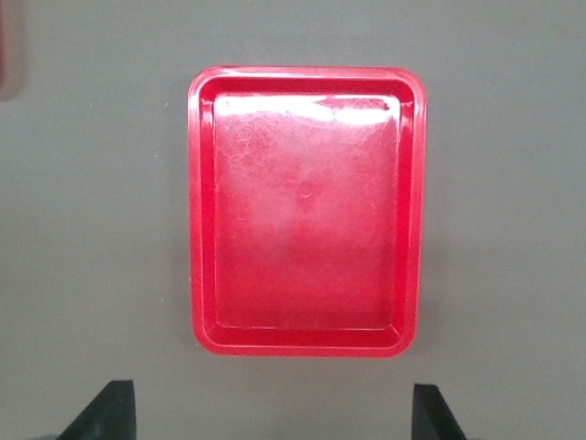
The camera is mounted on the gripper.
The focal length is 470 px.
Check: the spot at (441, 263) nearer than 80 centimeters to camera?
yes
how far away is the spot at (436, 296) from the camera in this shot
~57.3 centimeters
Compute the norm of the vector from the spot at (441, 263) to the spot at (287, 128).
~24.5 centimeters
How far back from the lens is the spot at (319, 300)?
~57.9 centimeters
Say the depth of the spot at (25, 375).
~61.2 centimeters
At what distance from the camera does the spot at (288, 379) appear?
~59.6 centimeters
